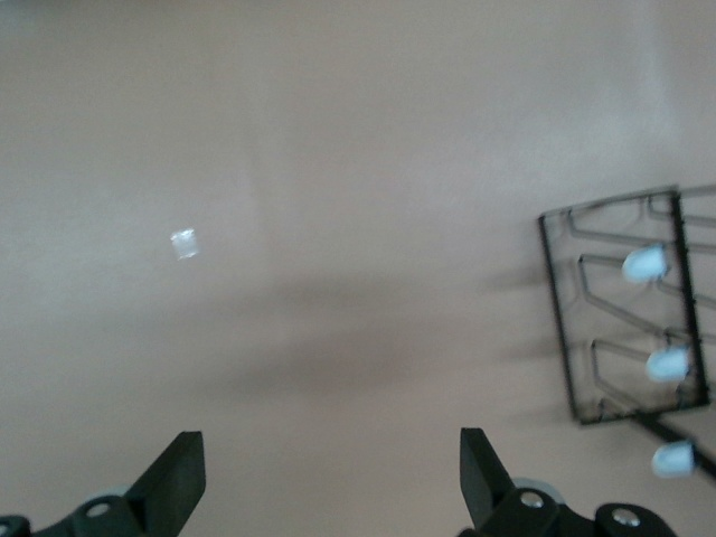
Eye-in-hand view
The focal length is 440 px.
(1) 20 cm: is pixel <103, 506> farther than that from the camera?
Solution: no
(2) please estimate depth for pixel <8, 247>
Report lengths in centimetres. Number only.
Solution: 49.9
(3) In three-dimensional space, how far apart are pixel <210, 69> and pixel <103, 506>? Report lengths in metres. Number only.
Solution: 0.456
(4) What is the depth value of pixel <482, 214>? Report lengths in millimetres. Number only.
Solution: 447
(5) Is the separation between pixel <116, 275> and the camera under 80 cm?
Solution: yes
